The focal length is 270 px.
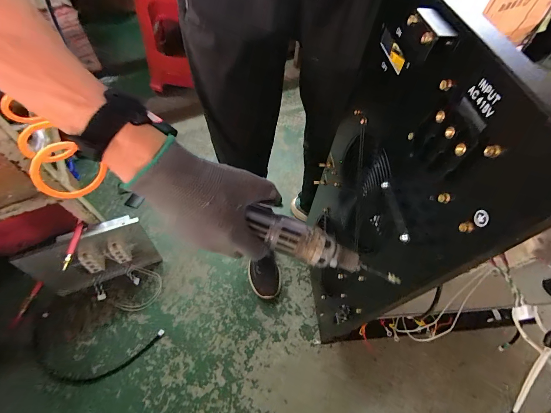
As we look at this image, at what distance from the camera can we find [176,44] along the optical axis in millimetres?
1664

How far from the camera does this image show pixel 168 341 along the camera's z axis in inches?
32.99

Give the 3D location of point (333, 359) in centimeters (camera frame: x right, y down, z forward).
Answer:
(18.0, 48.0, 85.6)

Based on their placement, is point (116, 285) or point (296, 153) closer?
point (116, 285)

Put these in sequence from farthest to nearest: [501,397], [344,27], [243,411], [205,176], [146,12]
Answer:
[146,12]
[501,397]
[243,411]
[344,27]
[205,176]

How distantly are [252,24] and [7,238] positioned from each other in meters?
1.019

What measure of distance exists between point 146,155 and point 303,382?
2.719 ft

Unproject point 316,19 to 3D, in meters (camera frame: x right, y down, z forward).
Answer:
(0.064, -0.293, 0.428)

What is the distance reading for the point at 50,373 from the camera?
2.518ft

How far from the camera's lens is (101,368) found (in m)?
0.793

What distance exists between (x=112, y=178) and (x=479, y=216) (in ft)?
4.183

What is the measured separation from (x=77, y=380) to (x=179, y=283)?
0.365m

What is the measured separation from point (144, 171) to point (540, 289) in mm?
740

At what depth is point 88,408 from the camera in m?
0.745

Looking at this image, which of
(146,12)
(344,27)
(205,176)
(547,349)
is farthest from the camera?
(146,12)

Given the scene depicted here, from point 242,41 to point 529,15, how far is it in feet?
4.571

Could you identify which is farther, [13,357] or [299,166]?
[299,166]

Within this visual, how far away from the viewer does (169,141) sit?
0.238 m

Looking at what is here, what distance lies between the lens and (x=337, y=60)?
1.559 ft

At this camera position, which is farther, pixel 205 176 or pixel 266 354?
pixel 266 354

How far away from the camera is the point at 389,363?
87.5 centimetres

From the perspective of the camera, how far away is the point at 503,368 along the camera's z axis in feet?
2.844

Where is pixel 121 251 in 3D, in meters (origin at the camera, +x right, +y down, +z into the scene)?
(-0.471, 0.139, 0.838)
